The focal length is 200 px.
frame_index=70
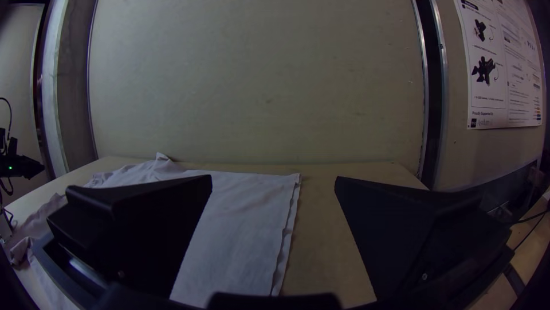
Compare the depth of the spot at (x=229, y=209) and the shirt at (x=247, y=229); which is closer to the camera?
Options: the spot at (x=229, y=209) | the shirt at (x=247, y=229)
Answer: the shirt at (x=247, y=229)
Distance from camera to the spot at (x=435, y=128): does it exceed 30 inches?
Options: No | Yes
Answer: No
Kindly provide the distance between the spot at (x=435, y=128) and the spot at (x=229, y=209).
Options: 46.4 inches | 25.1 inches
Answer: 25.1 inches
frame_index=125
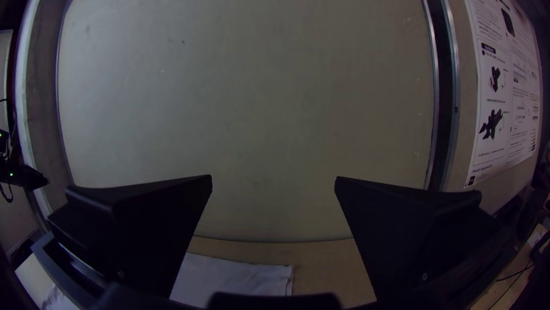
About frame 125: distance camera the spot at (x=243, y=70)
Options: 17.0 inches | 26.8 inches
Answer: 17.0 inches
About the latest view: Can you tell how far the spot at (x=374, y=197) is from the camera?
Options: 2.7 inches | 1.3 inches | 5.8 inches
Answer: 2.7 inches
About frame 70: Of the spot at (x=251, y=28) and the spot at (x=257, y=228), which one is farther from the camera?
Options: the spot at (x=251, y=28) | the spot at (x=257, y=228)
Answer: the spot at (x=251, y=28)
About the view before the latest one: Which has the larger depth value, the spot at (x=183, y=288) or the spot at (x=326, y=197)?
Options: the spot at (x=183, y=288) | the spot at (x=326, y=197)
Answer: the spot at (x=326, y=197)
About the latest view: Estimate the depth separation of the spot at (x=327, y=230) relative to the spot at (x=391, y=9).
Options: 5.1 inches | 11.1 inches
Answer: 5.1 inches
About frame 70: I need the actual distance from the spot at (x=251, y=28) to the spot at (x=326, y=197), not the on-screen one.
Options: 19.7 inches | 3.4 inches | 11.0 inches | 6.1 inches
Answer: 19.7 inches
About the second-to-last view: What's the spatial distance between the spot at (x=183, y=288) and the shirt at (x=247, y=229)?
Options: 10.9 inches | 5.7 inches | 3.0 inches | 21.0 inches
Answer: 5.7 inches
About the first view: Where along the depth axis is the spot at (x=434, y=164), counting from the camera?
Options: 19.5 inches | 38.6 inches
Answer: 19.5 inches
